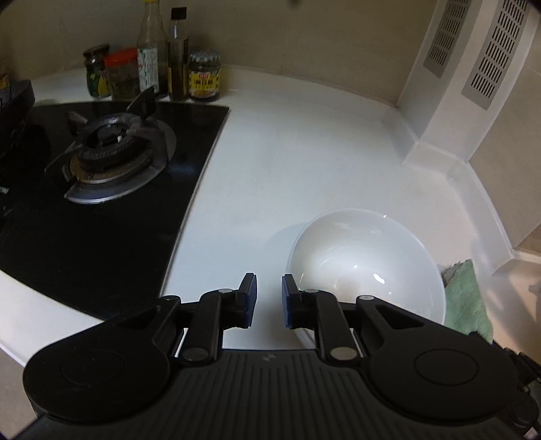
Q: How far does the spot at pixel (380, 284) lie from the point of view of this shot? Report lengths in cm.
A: 24.9 cm
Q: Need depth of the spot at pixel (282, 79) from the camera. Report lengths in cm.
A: 46.9 cm
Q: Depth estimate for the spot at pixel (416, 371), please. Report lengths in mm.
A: 47 mm
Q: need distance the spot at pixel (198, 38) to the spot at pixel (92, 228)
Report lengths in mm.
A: 421 mm
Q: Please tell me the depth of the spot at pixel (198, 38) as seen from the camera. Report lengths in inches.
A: 15.9 in
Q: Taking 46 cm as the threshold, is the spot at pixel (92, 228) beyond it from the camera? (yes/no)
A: No
